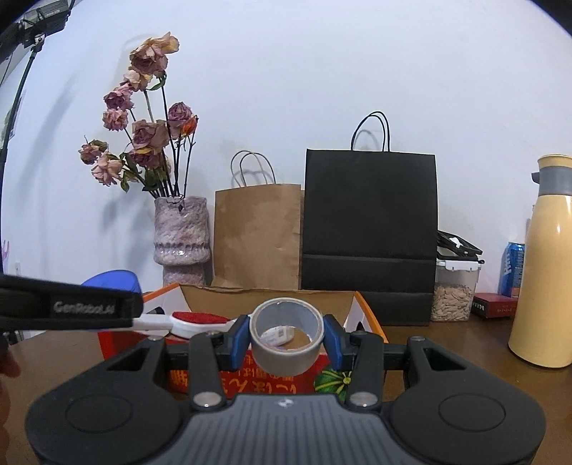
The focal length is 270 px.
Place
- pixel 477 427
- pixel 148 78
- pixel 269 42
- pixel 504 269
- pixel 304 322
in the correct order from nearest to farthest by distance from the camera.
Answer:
pixel 477 427, pixel 304 322, pixel 148 78, pixel 504 269, pixel 269 42

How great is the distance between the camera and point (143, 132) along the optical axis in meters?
0.407

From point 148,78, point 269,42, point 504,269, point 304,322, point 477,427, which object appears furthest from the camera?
point 269,42

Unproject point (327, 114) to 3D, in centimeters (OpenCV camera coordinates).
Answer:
(9.4, -33.3, 55.0)

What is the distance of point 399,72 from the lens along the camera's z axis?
498mm

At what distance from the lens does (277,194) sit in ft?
1.758

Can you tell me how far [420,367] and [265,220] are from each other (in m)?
0.492

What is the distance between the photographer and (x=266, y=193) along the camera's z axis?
542mm

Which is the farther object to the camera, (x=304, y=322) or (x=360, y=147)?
(x=360, y=147)

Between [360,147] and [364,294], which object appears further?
[360,147]

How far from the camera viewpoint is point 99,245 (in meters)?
0.726

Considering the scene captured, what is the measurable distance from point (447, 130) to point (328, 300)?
1.624ft

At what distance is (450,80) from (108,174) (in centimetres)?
84.5

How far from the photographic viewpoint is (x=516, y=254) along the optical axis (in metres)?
0.454

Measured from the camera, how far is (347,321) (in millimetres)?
433

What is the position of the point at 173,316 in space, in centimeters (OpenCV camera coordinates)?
(-14.7, 7.5, 31.8)

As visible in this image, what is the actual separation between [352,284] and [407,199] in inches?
7.32

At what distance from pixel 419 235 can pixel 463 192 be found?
22.2 centimetres

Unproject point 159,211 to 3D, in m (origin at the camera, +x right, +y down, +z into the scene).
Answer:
(-0.274, -0.100, 0.519)

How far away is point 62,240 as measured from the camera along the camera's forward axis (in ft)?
2.533

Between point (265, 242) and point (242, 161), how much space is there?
0.215m

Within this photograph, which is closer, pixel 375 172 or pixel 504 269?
pixel 375 172

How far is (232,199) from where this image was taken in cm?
57.2
